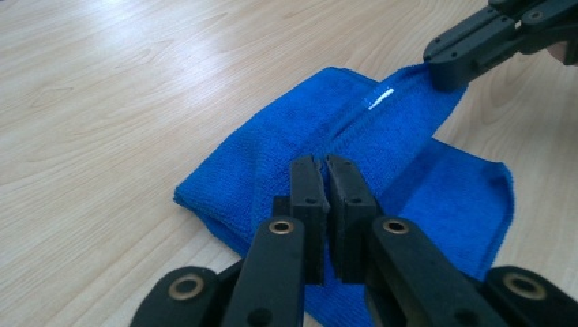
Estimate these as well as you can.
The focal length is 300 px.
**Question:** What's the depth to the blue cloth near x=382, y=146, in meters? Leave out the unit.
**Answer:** 0.144

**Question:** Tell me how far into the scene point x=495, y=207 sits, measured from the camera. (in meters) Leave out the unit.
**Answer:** 0.180

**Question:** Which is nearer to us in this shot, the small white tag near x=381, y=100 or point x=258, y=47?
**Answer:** small white tag near x=381, y=100

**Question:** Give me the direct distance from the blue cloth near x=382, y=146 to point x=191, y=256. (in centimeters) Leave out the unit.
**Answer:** 11.7

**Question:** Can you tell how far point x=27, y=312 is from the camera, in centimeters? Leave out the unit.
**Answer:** 14.2

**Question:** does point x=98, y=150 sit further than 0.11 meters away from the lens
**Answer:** Yes.

